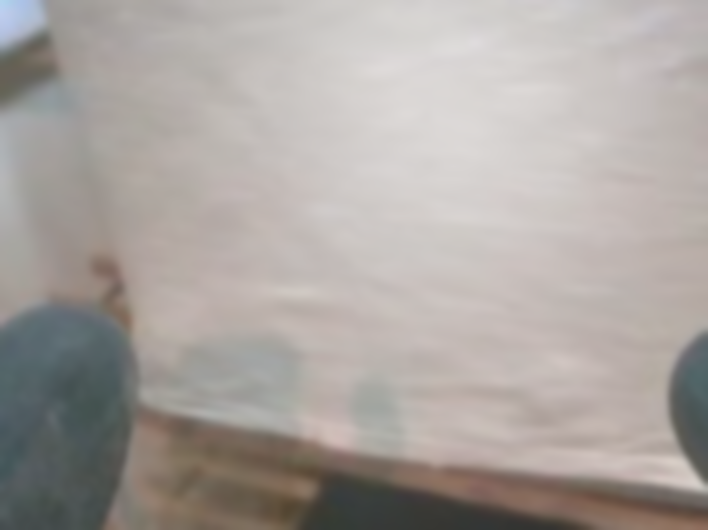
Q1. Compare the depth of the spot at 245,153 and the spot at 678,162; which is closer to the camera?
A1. spot at 678,162

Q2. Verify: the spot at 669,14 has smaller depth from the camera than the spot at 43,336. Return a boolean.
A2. False

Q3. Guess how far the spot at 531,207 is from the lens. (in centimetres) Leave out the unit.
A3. 33.0

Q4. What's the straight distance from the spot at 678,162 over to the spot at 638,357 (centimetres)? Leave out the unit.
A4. 8.0

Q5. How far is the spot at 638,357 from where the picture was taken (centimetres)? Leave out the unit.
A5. 34.6

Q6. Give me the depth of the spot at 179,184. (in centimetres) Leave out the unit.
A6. 38.9

